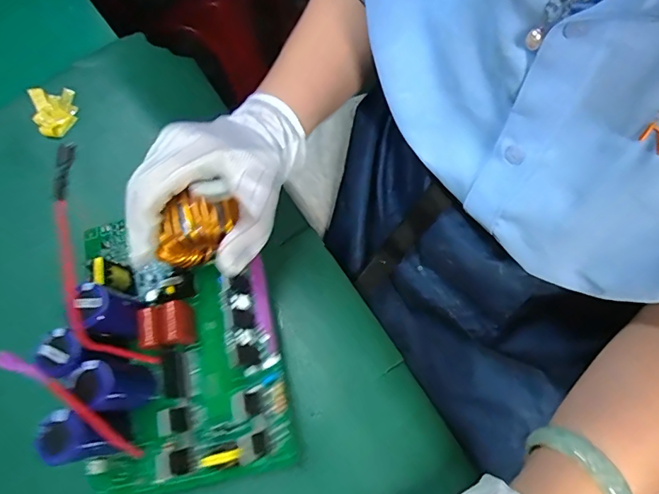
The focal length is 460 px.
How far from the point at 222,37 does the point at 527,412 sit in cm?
85.6

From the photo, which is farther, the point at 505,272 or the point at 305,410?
the point at 505,272

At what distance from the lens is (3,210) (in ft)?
1.256

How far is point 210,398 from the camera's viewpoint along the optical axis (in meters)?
0.309

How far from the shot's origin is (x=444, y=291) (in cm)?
44.7

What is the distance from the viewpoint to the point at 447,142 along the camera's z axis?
331mm

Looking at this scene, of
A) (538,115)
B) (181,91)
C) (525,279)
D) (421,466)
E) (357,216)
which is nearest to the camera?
(538,115)

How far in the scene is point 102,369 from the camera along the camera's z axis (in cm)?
27.7

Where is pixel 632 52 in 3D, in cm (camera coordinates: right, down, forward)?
(14.2, -9.1, 21.1)

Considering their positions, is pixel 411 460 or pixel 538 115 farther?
pixel 411 460

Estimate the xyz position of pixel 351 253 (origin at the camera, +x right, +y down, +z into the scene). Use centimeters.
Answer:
(2.4, 0.7, 49.3)

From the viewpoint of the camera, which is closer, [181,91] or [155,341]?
[155,341]

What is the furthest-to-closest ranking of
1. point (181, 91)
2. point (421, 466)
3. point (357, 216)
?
point (357, 216), point (181, 91), point (421, 466)

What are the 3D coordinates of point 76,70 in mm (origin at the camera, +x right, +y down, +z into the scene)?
(-223, -156, 413)

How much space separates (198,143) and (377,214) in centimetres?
23.1

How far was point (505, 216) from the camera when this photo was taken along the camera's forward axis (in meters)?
0.307

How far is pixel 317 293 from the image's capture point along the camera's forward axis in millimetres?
343

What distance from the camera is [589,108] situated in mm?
240

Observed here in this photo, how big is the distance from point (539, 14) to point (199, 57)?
0.839 meters

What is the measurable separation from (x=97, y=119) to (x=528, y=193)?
35.9cm

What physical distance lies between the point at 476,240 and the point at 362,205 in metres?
0.135

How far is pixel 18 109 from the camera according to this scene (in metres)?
0.397

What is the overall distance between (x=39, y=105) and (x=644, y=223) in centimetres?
46.4
